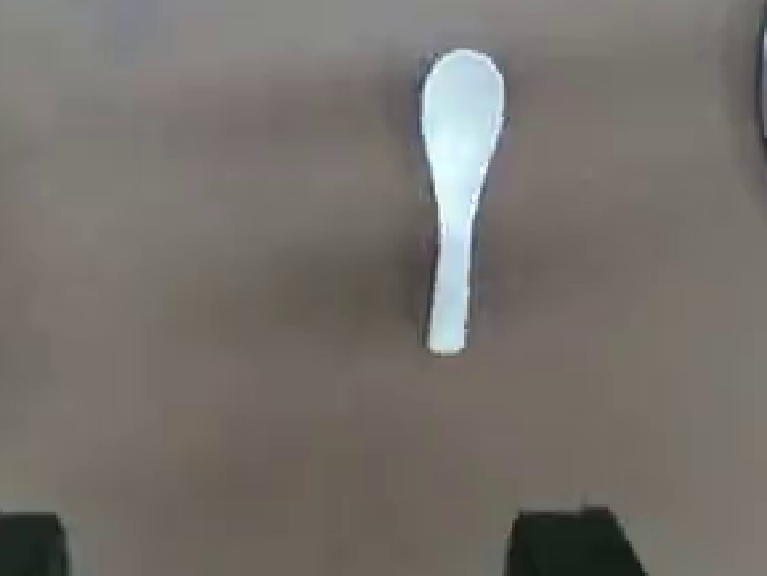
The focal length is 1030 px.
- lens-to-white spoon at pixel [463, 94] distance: 45.2 centimetres
